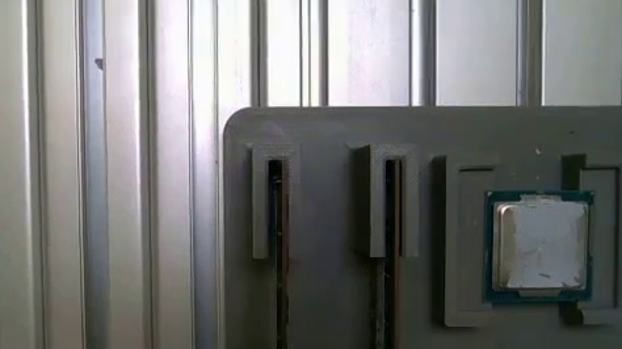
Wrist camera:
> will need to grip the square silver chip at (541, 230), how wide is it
~0.031 metres
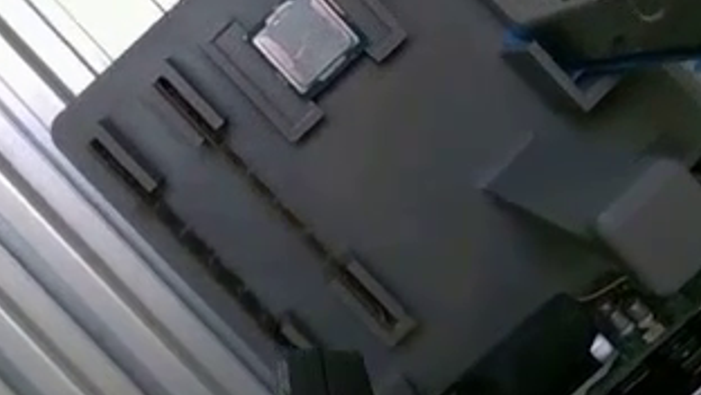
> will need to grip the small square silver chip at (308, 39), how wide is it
~0.035 metres
